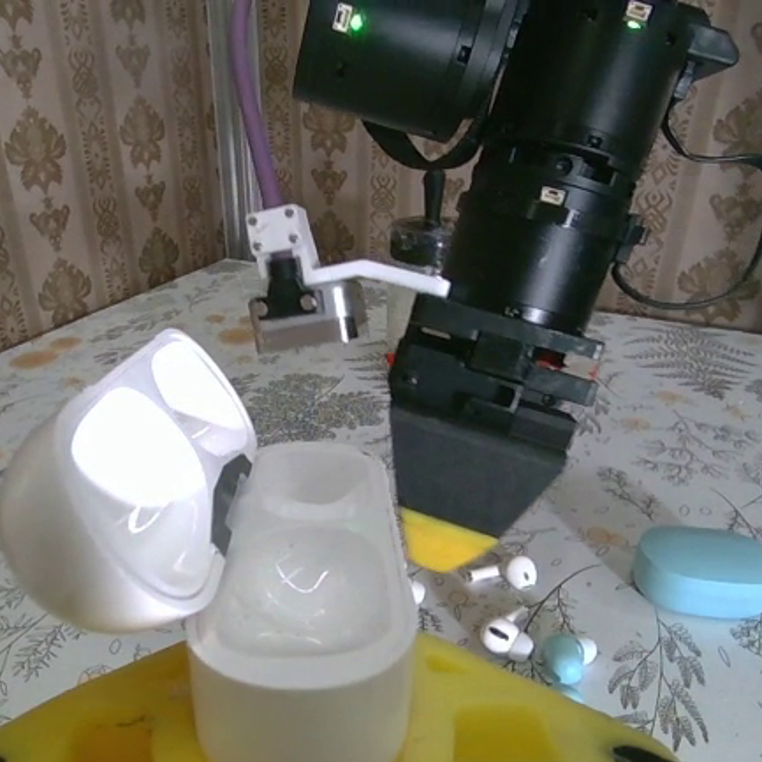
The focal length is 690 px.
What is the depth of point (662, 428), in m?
0.458
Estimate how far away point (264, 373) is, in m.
0.559
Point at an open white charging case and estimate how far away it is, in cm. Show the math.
Position in the image: (298, 581)
Endpoints: (89, 389), (395, 757)
Size in pixels = √((395 − 89)² + (757 − 389)²) = 479 px
Real size ≈ 4.3 cm
Depth = focal length × real size / size in pixels = 690 × 4.3 / 479 = 6.2 cm
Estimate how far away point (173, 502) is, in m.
0.064
